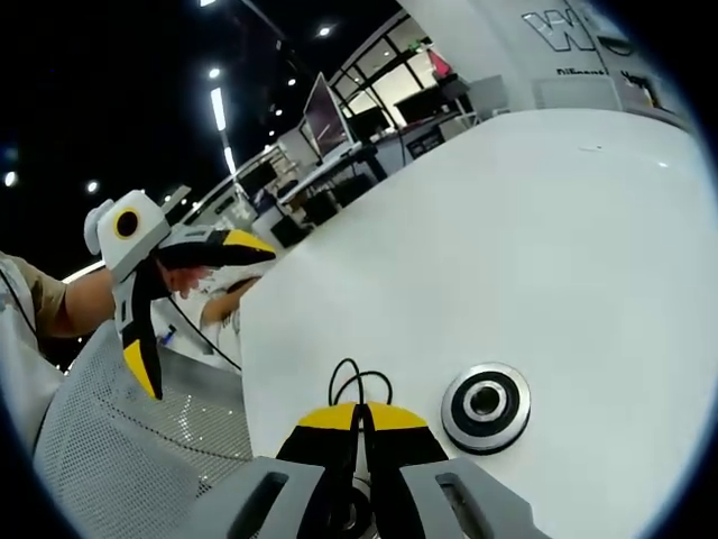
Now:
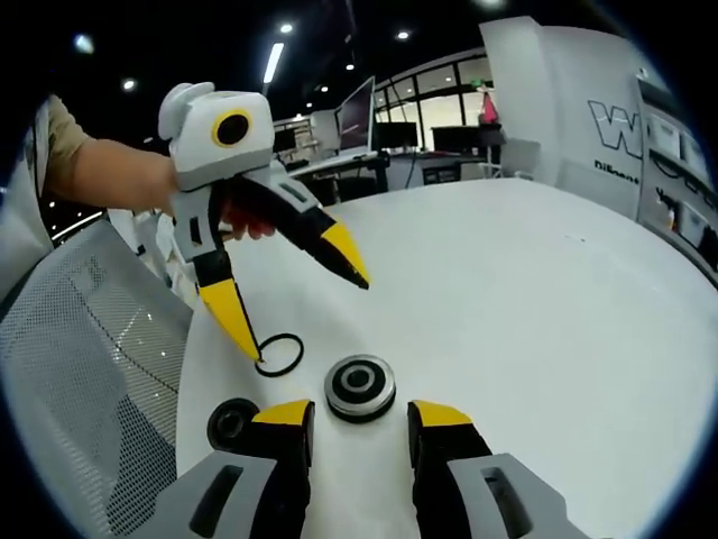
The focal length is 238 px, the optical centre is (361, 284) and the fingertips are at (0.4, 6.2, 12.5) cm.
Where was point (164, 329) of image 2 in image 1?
[220, 409]
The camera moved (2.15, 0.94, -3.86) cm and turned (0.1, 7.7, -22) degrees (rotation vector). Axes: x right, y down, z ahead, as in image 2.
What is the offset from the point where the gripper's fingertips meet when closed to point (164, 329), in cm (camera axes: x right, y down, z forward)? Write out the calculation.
In image 1: (220, 409)
Lens distortion: too large to triangulate
Depth by eye ≈ 20.8 cm
Right of the camera ≈ -23.6 cm
Down from the camera ≈ 5.4 cm
Offset = (right, down, depth) − fingertips = (-23.6, 5.4, 20.8) − (0.4, 6.2, 12.5) = (-24.0, -0.8, 8.3) cm
Between the fingers? no
